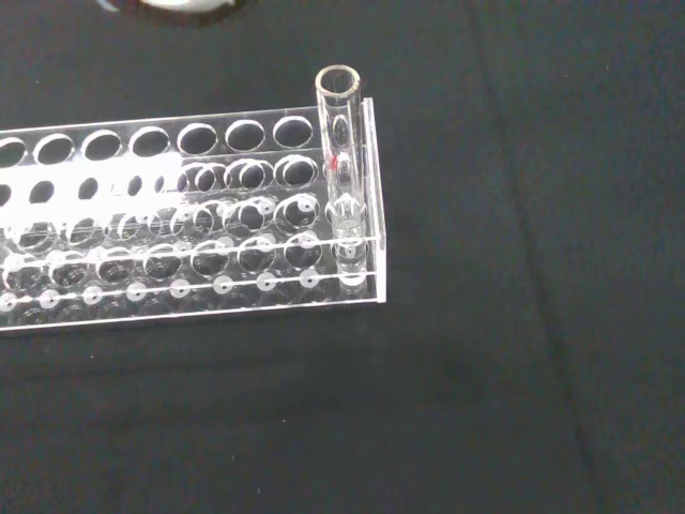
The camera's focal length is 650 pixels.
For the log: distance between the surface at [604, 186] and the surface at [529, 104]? About 0.073 m, straight-line.
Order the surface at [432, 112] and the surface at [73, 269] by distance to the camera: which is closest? The surface at [73, 269], by the look of it.
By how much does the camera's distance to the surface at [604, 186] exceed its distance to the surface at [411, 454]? Approximately 0.066 m.
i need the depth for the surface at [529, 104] Roughly 0.415 m.
